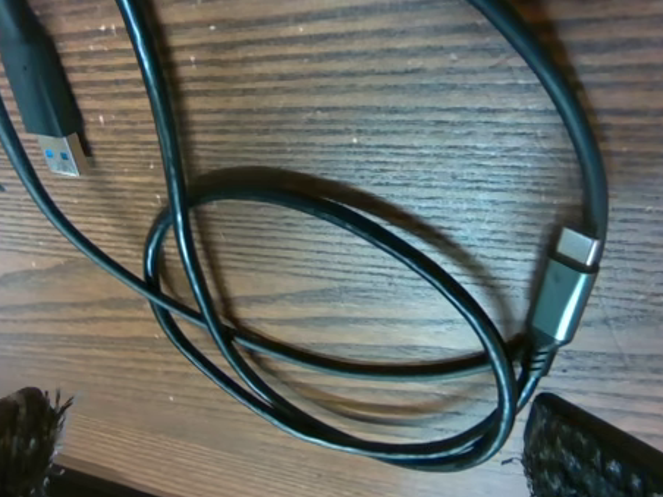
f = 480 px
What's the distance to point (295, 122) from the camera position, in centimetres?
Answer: 11.1 centimetres
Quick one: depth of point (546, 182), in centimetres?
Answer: 10.5 centimetres
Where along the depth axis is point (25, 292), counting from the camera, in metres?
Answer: 0.194 metres
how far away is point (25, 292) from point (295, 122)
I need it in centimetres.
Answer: 15.6 centimetres
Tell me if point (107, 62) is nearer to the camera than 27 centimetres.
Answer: yes
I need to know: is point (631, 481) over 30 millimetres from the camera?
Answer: yes
